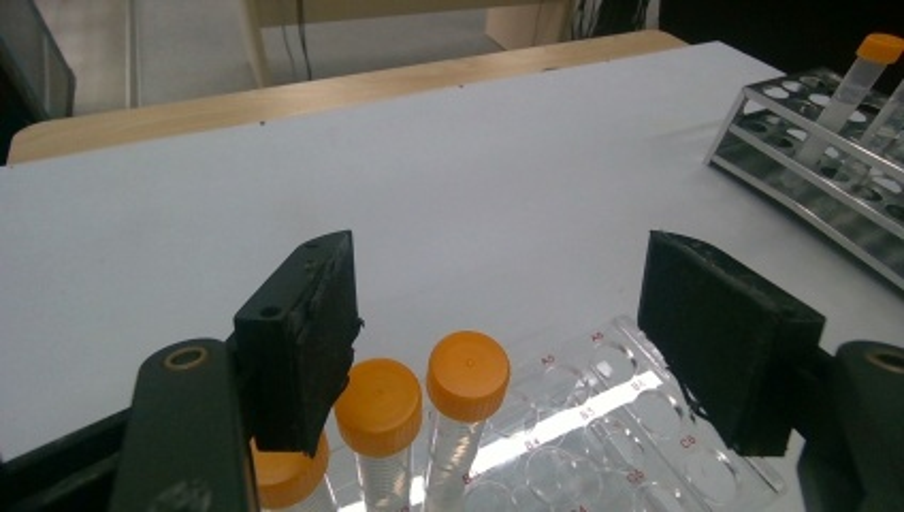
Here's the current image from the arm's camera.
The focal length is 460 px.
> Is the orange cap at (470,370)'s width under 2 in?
Yep
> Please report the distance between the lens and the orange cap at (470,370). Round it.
5 in
